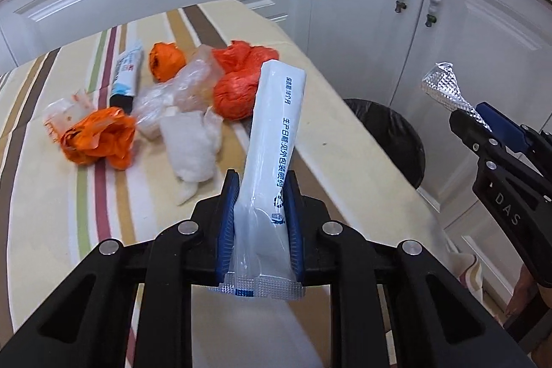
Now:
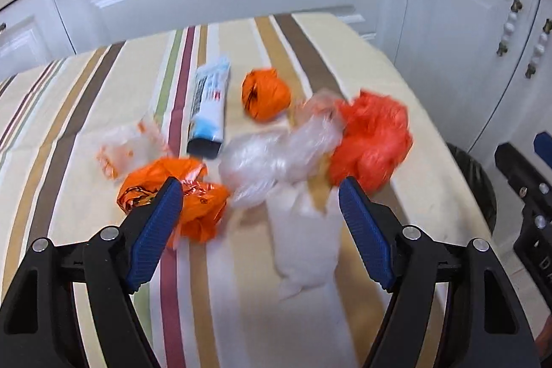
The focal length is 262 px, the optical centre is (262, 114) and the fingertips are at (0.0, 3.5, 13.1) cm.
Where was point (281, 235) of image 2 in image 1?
[170, 139]
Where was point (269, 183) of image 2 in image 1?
[162, 109]
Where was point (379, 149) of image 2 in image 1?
[246, 78]
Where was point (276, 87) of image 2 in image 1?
[172, 53]
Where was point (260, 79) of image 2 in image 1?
[160, 48]
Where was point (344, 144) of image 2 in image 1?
[221, 81]
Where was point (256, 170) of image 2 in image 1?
[153, 103]
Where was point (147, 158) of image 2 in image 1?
[81, 118]
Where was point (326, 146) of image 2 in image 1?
[199, 77]
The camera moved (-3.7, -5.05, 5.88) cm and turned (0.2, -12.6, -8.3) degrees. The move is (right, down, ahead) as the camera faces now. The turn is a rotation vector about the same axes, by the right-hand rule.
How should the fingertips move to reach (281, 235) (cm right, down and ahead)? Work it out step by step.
In image 1: (170, 139)
Lens distortion: too large to triangulate
Depth by eye ≈ 12.7 cm
Right of the camera ≈ 1.0 cm
Down from the camera ≈ 6.3 cm
Offset = (right, down, depth) - fingertips = (1.0, 6.3, 12.7) - (0.0, 3.5, 13.1) = (1.0, 2.8, -0.4) cm
Between the fingers? no
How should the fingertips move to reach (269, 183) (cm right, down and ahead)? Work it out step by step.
In image 1: (162, 109)
Lens distortion: small
With the camera's turn undone = (162, 109) rotated by (-0.2, 12.6, 8.3) degrees = (225, 101)
Shift in y = 101 - 183 = -82 px
Pixels from centre = 101 - 114 = -13 px
Depth = (focal length · move down - pixels from centre · move ahead) / shift = (262 · (-5.05) - (-13) · 5.88) / (-82) = (-1323.1 - (-76.44)) / (-82) = -1246.66 / (-82) = 15.2 cm
Right of the camera = (x - centre x) · depth / focal length = (269 - 262) · 15.2 / 262 = 0.4 cm
Down from the camera = (y - centre y) · depth / focal length = (183 - 114) · 15.2 / 262 = 4.0 cm
Offset = (right, down, depth) - fingertips = (0.4, 4.0, 15.2) - (0.0, 3.5, 13.1) = (0.4, 0.5, 2.1) cm
Between the fingers? no
